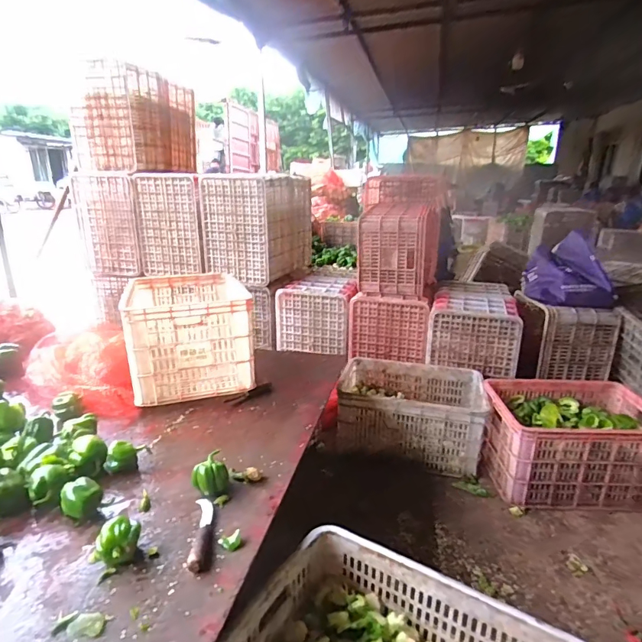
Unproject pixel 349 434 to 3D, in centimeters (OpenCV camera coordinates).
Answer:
(10.5, 41.4, 159.0)

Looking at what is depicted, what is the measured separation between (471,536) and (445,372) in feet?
2.039

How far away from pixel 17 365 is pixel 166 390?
2.024ft

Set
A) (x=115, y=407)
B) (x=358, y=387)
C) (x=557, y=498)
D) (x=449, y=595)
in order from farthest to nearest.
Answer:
(x=358, y=387)
(x=557, y=498)
(x=115, y=407)
(x=449, y=595)

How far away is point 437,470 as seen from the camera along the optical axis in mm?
1514

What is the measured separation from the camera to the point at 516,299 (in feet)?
5.929

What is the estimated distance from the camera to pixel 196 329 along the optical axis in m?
1.253

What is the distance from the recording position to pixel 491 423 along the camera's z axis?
147.2 centimetres

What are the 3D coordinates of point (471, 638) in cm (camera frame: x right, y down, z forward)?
(27.0, 57.0, 78.2)

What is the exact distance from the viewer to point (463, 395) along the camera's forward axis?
5.571 feet

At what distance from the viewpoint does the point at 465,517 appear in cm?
132.9

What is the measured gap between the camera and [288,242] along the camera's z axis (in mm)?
2392

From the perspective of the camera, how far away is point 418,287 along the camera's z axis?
182.5 cm

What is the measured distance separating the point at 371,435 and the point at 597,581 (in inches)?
28.91

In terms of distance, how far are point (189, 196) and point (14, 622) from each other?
1680 millimetres

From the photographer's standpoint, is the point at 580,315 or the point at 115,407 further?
the point at 580,315

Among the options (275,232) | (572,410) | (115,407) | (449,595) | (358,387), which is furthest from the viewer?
(275,232)

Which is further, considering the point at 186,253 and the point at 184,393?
the point at 186,253

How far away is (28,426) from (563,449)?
4.739 ft

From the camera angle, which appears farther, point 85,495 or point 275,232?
point 275,232

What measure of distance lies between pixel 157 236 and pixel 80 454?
4.533ft

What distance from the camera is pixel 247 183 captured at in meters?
1.929

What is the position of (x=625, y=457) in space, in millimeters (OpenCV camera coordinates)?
(887, 397, 1268)
